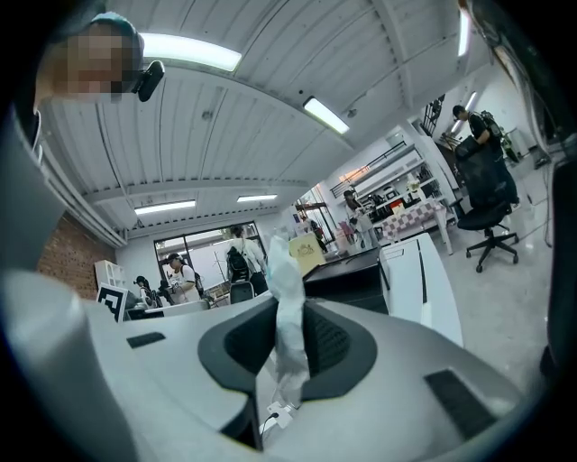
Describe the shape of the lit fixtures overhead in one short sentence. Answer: They are long, narrow rectangles.
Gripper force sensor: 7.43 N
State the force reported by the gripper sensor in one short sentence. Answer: The gripper force sensor reads 7.43 N.
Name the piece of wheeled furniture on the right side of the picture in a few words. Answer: A black office chair.
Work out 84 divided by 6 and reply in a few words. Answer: It is 14.
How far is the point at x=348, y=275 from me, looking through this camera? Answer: 0.3 metres
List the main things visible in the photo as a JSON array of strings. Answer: ["gripper", "people", "office chair", "ceiling lights", "desk", "windows", "brick wall", "shelves"]
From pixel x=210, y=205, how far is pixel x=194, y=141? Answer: 2.2 metres
